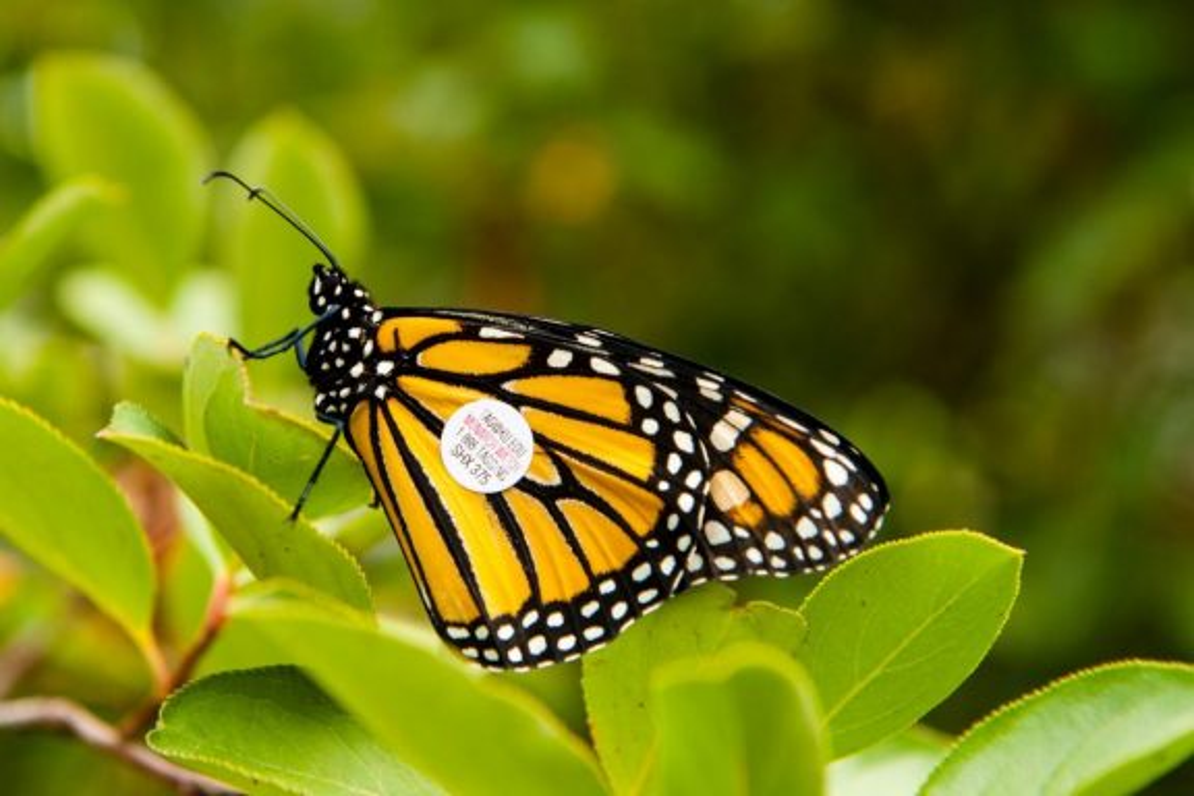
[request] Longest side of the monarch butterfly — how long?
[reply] approx. 6.6 centimeters
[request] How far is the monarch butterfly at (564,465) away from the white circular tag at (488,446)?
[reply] approx. 2.0 centimeters
